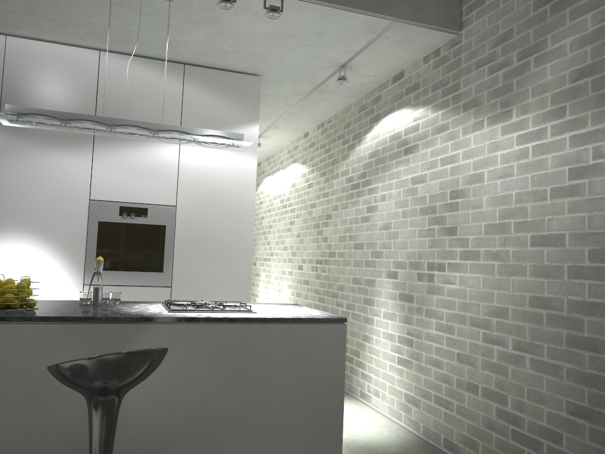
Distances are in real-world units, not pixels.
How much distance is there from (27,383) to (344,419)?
265 centimetres

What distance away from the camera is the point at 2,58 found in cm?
416

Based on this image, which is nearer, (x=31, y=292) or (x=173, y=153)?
(x=31, y=292)

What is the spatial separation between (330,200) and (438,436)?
2943 millimetres

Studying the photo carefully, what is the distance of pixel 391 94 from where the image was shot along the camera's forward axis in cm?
476

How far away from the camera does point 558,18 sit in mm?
2943

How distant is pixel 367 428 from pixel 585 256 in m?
2.25

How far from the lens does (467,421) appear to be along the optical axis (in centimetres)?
347

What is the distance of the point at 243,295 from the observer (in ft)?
15.5

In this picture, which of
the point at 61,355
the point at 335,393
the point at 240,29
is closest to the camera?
the point at 61,355

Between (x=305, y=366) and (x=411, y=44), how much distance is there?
103 inches

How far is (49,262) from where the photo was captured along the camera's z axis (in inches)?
166

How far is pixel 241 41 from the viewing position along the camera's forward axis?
4.14 metres

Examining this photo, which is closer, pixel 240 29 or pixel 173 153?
pixel 240 29

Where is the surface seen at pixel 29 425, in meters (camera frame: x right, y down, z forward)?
(-1.26, 0.92, 2.42)

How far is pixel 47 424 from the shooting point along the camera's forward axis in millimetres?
2447

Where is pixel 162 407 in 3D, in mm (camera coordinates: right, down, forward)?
(-699, 903, 2621)

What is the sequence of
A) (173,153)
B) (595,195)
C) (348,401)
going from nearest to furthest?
1. (595,195)
2. (173,153)
3. (348,401)

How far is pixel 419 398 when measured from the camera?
4028 millimetres

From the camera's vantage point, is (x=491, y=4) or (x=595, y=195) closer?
(x=595, y=195)

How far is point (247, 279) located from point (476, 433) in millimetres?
2276

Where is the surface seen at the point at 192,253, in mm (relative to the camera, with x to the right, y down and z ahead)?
(-963, 230, 4578)

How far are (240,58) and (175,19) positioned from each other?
787mm
